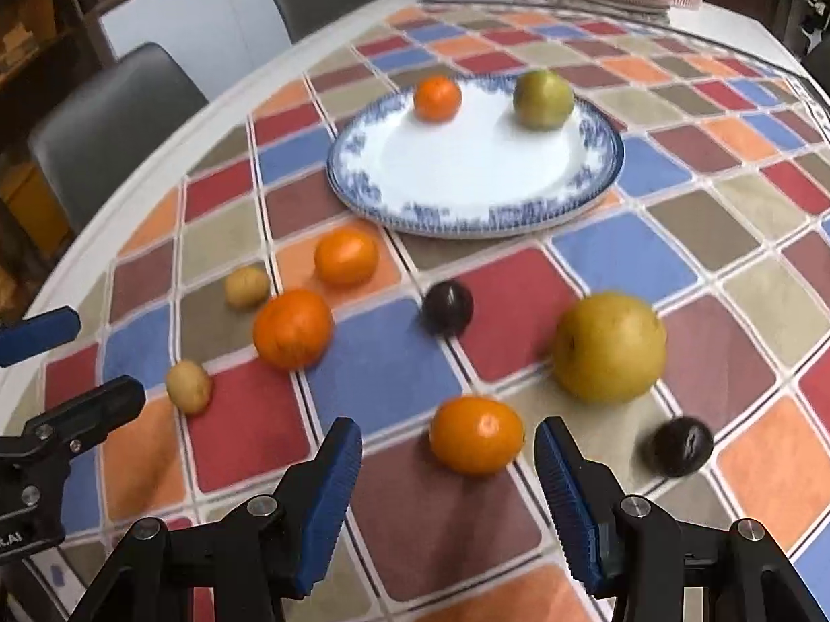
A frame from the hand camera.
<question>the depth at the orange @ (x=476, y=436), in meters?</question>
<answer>0.151 meters.</answer>
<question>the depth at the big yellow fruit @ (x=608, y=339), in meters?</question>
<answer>0.149 meters.</answer>
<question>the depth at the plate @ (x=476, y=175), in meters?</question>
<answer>0.273 meters.</answer>
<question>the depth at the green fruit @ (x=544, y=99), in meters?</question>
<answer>0.271 meters.</answer>
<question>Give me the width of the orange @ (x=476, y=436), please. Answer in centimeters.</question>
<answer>3.6 centimeters.</answer>
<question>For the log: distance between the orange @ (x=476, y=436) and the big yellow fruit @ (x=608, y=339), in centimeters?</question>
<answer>6.2 centimeters.</answer>
